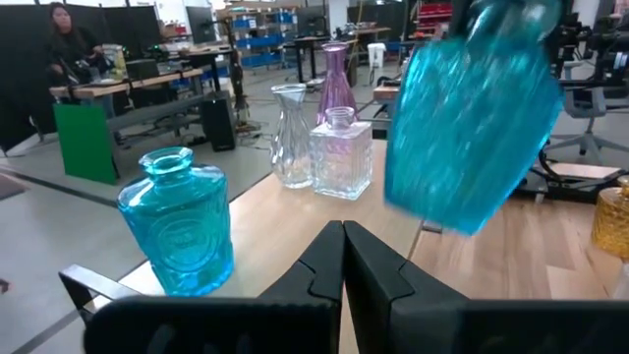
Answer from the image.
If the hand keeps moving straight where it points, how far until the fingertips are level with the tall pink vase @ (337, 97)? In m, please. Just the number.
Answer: 0.356
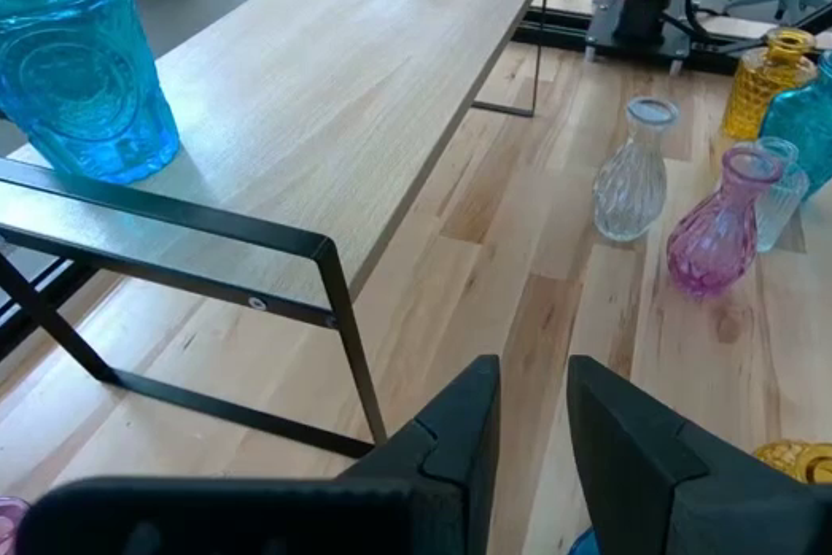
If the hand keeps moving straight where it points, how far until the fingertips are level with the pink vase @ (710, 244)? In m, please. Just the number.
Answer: 0.257
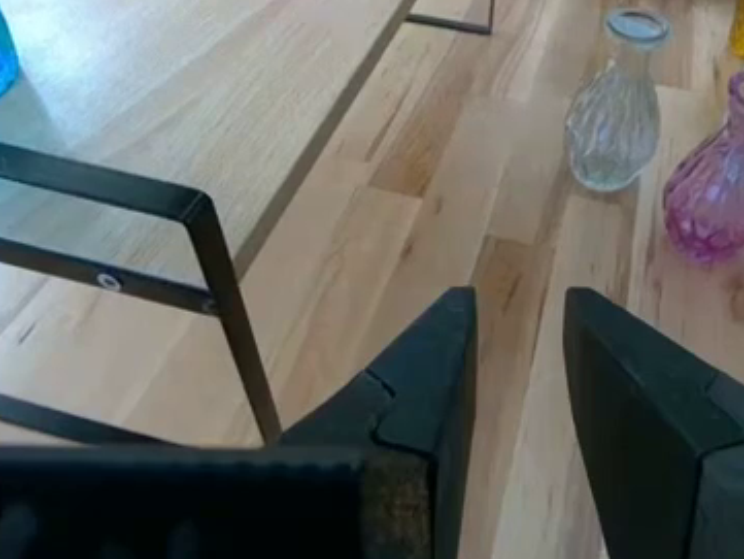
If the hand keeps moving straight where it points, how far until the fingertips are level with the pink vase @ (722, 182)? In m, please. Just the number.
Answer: 0.248
